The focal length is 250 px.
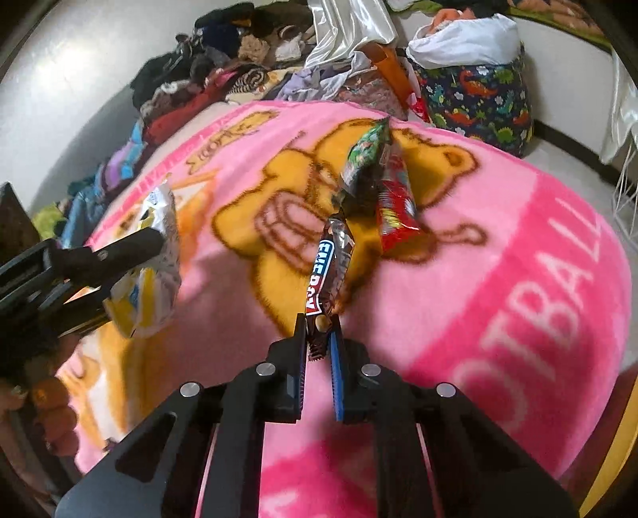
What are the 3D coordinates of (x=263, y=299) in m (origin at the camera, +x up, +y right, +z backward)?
(-0.025, -0.035, -0.155)

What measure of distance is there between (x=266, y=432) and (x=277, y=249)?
122mm

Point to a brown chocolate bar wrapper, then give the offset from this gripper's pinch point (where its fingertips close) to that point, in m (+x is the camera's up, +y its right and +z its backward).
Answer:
(329, 267), offset (0.034, 0.004, 0.017)

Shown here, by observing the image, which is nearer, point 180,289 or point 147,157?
point 180,289

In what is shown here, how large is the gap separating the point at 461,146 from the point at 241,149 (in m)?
0.287

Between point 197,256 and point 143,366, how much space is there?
10.9 centimetres

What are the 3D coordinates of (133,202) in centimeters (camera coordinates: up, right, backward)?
(14.8, -46.2, -47.2)

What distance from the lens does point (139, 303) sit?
9.7 centimetres

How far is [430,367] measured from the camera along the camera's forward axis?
0.324 feet

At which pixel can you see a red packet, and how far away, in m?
(394,203), 0.140 m

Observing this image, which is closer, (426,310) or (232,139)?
(426,310)

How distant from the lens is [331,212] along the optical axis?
178 mm

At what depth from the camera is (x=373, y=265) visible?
14.2 cm

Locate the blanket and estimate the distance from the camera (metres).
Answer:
[499,255], 0.115 metres

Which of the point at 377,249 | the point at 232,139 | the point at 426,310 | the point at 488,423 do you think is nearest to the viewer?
the point at 488,423

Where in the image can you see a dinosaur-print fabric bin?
(474, 95)

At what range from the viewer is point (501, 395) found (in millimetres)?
76

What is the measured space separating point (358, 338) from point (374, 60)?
141.7cm

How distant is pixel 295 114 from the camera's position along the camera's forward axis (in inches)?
12.42

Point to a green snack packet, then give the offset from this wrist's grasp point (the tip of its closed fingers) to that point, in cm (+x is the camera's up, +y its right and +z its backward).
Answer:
[364,155], offset (10.2, 2.8, -1.1)

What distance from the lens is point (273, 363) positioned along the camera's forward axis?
8.2cm

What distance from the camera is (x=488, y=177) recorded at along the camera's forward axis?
0.140 m
